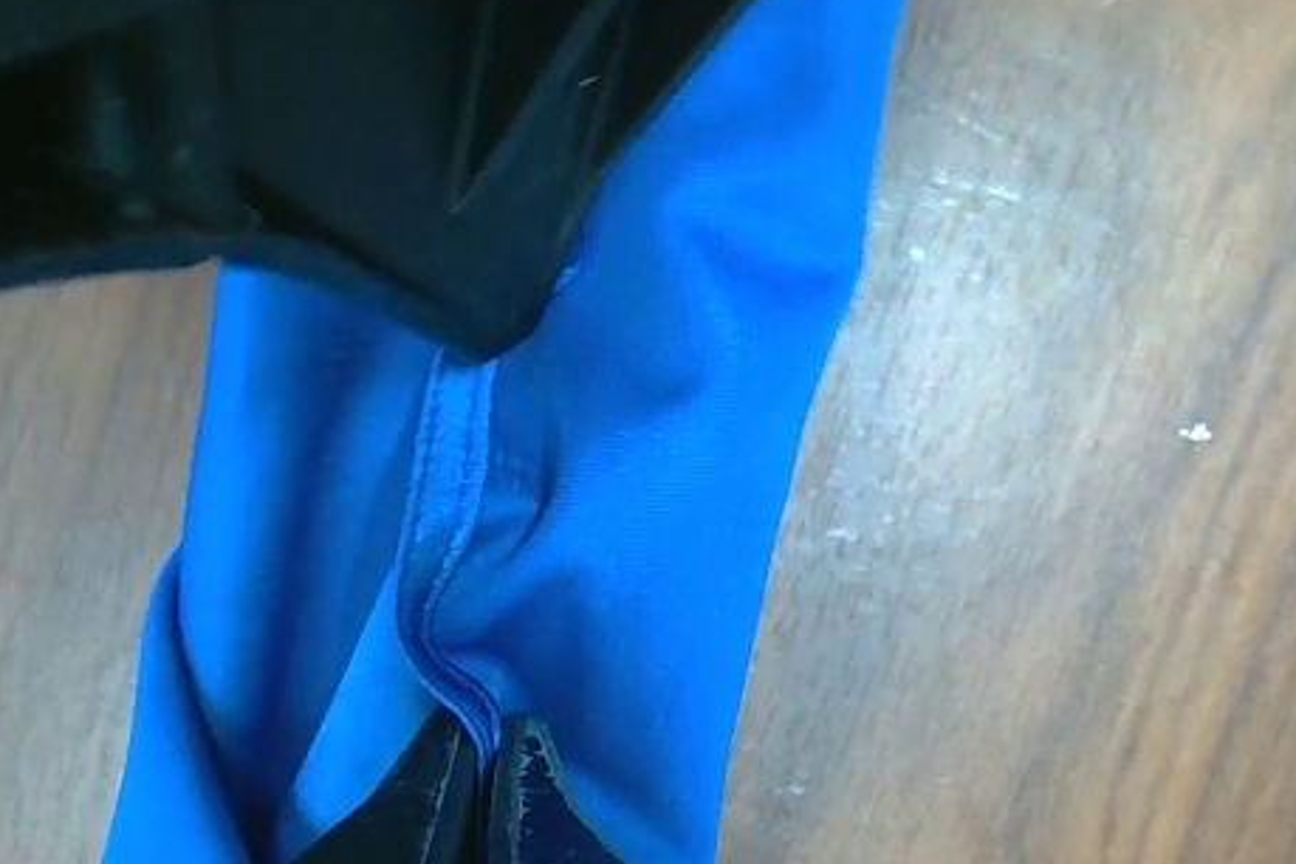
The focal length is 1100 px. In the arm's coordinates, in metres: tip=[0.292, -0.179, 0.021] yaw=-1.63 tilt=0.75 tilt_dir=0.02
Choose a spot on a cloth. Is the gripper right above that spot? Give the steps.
Cloth: pixel (537, 532)
Going straight down, the gripper lands at: (498, 722)
Error right in the picture: about 0.006 m
Error up in the picture: about 0.028 m
Picture right, in the arm's axes = (cos(yaw), sin(yaw)) = (cos(-1.63), sin(-1.63)) = (-0.059, -0.998)
Picture up, in the arm's axes = (-sin(yaw), cos(yaw)) = (0.998, -0.059)
Move = error right * picture right + error up * picture up = 0.006 * (-0.059, -0.998) + 0.028 * (0.998, -0.059) = (0.028, -0.008) m
Goal = tip + move = (0.292, -0.179) + (0.028, -0.008) = (0.320, -0.187) m
Distance to move = sqrt(0.028^2 + (-0.008)^2) = 0.029 m
Lined up (within 0.02 m)? 0.029 >= 0.02, so no
